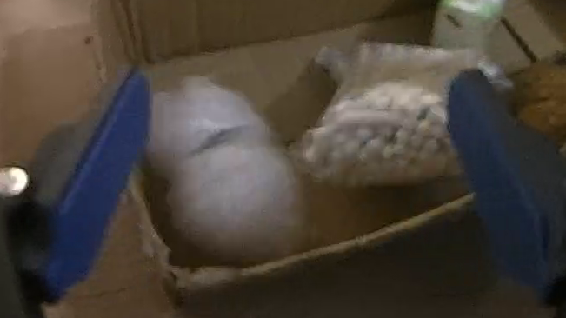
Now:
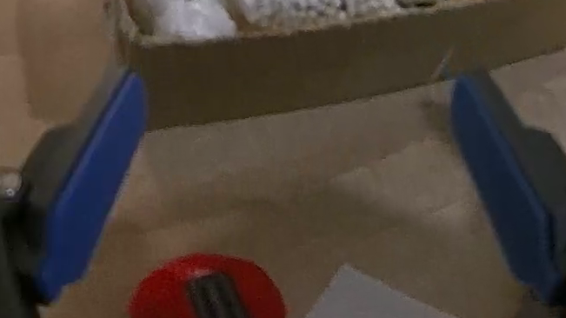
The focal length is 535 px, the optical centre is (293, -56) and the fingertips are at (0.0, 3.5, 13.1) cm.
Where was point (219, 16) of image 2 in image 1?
[262, 159]
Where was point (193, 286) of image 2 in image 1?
out of view
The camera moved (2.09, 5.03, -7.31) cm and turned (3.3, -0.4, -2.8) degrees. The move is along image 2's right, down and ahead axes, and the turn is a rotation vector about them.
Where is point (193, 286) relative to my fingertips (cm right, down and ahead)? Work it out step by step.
Match in image 1: out of view, so can't triangulate
Estimated depth ≈ 14.2 cm
Right of the camera ≈ -3.2 cm
Down from the camera ≈ 10.9 cm
From the fingertips = (right, down, depth) - fingertips = (-3.2, 10.9, 14.2) - (0.0, 3.5, 13.1) = (-3.2, 7.4, 1.1) cm
Would closing now pinch that exact spot? no
